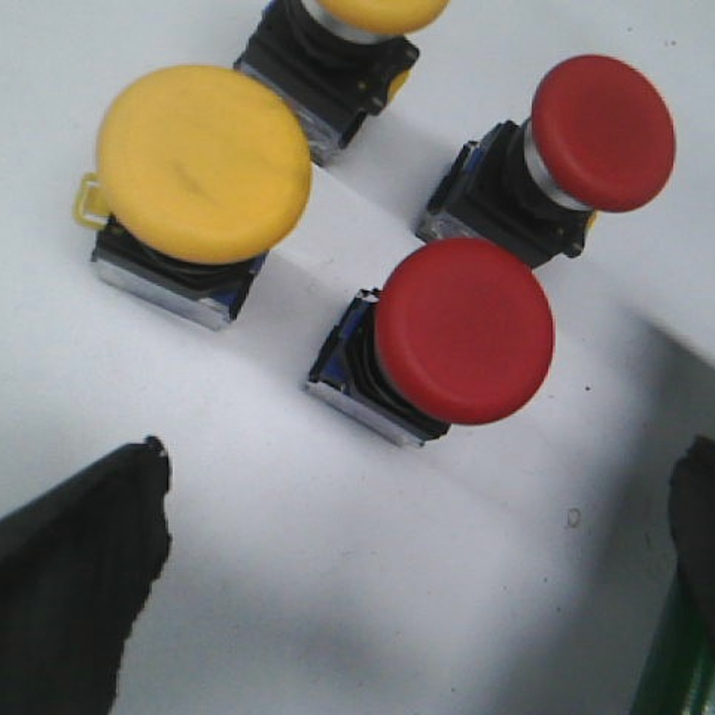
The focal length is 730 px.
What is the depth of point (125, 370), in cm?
19.0
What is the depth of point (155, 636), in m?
0.180
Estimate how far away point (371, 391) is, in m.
0.177
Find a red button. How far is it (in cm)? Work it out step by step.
Location: (462, 313)
Edges: (464, 239), (464, 423)
Size in pixels = 423 - 239 = 184 px
Physical size ≈ 3.8 cm
Depth = focal length * physical size / size in pixels = 730 * 3.8 / 184 = 15.1 cm
